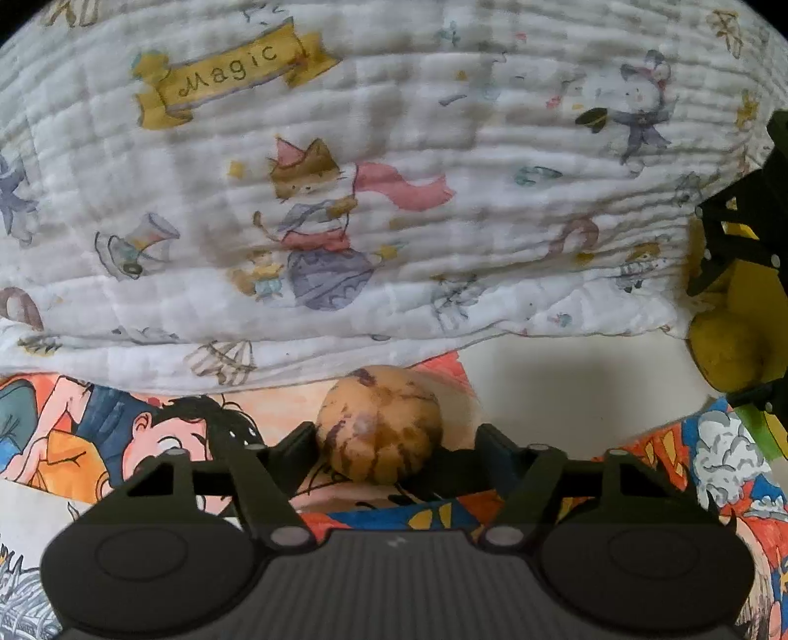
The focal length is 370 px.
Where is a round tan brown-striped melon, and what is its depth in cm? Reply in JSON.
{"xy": [379, 426], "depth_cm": 12.8}
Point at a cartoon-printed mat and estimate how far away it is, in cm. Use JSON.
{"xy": [123, 443], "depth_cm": 14.2}
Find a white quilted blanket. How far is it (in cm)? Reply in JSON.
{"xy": [394, 197], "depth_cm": 13.9}
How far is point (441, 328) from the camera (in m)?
0.19
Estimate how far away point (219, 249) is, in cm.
13.3
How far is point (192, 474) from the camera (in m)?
0.08
